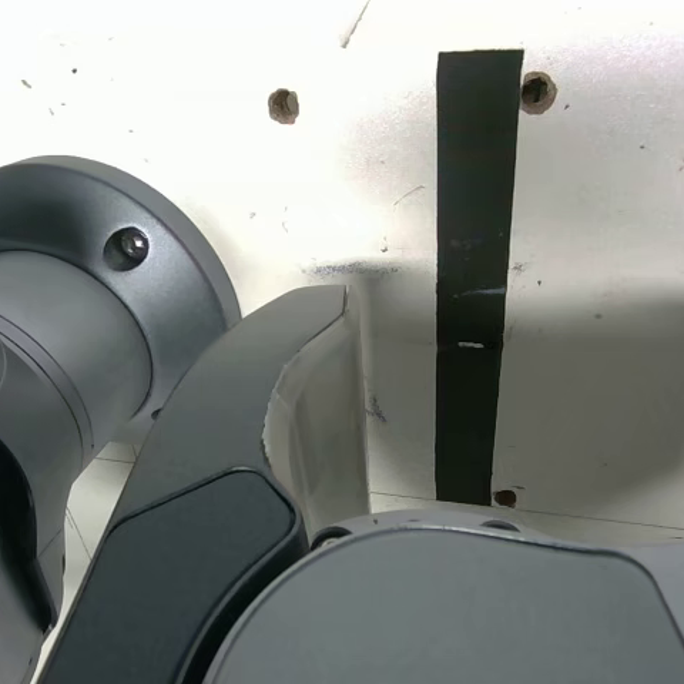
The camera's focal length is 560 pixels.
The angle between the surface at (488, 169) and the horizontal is 0 deg.
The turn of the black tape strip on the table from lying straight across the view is 85 deg.
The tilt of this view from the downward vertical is 34 deg.
